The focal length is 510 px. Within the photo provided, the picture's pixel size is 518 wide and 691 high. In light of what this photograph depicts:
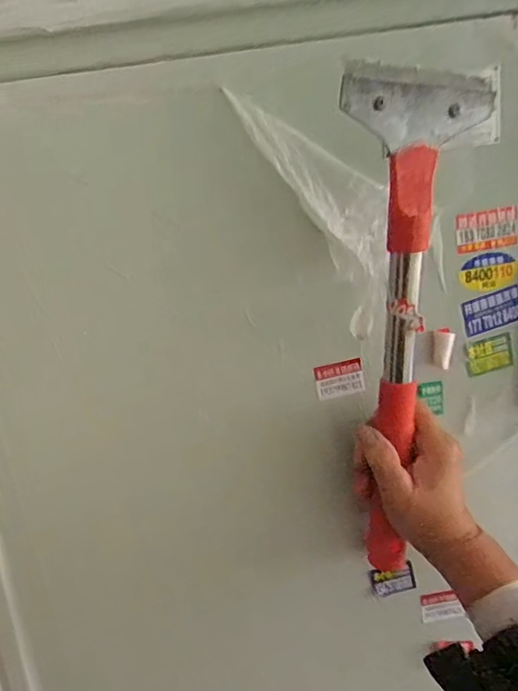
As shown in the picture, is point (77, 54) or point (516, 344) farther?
point (516, 344)

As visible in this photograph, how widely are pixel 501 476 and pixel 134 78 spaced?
454 mm

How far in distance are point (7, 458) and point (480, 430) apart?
415mm

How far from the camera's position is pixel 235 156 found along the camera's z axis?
15.54 inches

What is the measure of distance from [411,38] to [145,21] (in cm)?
19.6

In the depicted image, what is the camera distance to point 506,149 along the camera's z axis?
0.447 meters

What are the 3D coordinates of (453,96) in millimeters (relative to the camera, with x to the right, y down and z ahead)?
(115, -147, 344)

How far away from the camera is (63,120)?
0.383 m

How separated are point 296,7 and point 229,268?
18.1 cm

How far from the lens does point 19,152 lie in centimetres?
38.0

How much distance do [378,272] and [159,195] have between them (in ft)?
0.587

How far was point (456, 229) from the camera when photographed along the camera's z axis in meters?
0.447

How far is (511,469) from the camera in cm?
48.4

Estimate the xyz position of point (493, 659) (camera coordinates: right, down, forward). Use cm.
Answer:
(16.0, 21.7, 35.0)

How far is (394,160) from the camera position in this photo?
0.350m

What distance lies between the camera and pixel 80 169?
39.3cm

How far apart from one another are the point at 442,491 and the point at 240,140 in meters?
0.302

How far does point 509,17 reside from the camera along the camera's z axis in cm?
42.8

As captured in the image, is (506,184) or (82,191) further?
(506,184)

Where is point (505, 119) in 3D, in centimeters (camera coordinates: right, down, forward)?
(18.6, -17.0, 44.2)
